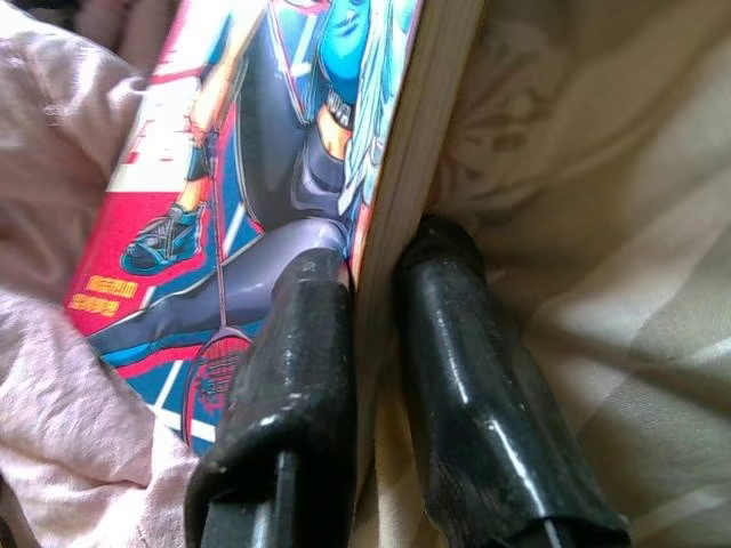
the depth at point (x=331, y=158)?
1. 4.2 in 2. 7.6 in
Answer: 1. 4.2 in
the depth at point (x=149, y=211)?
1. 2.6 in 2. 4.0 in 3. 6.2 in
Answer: 3. 6.2 in
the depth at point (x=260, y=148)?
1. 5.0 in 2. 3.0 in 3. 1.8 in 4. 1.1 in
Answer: 1. 5.0 in
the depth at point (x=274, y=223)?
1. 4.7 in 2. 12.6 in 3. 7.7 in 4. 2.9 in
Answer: 1. 4.7 in
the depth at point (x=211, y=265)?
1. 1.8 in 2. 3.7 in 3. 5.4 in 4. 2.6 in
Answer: 3. 5.4 in
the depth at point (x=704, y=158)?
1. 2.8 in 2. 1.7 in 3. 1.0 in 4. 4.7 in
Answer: 1. 2.8 in
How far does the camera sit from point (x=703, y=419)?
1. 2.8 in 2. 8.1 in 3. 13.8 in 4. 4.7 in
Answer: 1. 2.8 in
